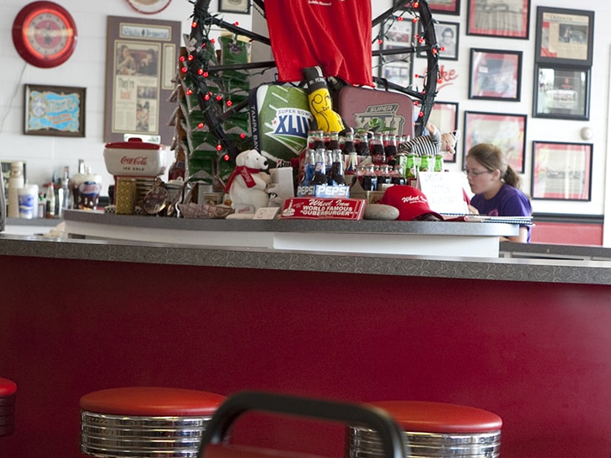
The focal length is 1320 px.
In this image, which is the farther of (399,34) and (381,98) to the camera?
(399,34)

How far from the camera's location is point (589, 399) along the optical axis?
12.1 ft

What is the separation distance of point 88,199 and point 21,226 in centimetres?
40

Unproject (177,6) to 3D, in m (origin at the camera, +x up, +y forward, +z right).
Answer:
(1.38, 8.24, -0.79)

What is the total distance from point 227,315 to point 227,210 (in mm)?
769

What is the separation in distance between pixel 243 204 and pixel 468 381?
3.76ft

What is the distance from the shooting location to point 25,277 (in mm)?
4119

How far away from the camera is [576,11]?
9.16m

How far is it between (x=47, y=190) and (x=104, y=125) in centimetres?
54

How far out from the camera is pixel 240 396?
1.68 meters

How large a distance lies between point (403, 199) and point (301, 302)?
742mm

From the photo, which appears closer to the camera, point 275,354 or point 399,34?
point 275,354

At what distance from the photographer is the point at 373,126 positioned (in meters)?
4.77

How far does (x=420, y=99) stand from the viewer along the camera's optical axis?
196 inches

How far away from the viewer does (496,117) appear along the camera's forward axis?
905cm

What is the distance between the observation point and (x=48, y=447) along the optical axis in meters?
4.08

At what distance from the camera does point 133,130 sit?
8221 mm

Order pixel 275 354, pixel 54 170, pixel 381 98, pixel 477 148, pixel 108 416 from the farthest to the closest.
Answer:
pixel 54 170
pixel 477 148
pixel 381 98
pixel 275 354
pixel 108 416

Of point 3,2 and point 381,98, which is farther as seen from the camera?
point 3,2

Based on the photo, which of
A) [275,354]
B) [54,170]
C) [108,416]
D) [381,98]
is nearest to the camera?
[108,416]

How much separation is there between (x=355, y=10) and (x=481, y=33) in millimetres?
4189

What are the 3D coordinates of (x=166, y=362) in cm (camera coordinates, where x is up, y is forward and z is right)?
(-39, 389, -40)

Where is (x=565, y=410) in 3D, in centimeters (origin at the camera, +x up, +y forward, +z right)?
(-51, 369, 73)
